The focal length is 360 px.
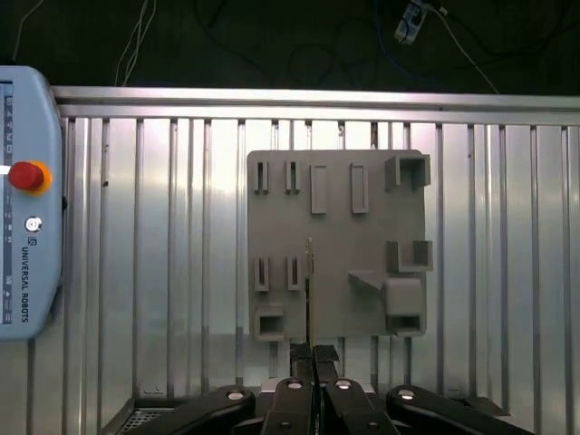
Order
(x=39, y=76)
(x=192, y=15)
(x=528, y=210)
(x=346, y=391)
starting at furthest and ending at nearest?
(x=192, y=15), (x=528, y=210), (x=39, y=76), (x=346, y=391)

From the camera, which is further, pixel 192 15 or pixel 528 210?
pixel 192 15

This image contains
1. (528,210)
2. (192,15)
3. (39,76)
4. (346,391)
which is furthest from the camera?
(192,15)

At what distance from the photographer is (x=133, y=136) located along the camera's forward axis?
42.1cm

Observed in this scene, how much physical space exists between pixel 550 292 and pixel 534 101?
235mm

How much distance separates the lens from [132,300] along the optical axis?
1.363 ft

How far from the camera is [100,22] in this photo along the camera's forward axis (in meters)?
1.270

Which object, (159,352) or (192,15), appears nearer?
(159,352)

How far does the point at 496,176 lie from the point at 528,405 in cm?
27.8

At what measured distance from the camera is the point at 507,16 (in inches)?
51.49

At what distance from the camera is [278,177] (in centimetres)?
41.7

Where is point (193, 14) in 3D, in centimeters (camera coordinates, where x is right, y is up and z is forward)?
(-33.9, 74.6, 127.0)

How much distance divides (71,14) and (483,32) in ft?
4.905

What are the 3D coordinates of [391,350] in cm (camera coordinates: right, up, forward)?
(12.2, -15.1, 42.4)

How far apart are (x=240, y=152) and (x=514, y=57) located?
1355 mm

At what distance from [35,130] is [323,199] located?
1.055ft

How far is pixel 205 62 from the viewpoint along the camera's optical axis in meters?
1.264

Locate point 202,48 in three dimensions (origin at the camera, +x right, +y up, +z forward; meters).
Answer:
(-0.305, 0.619, 1.266)

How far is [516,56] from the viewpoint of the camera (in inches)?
51.43

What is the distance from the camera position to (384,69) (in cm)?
128.2

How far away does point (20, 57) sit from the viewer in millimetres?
1261

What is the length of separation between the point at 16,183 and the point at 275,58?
1084 millimetres

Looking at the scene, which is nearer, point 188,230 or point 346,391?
point 346,391
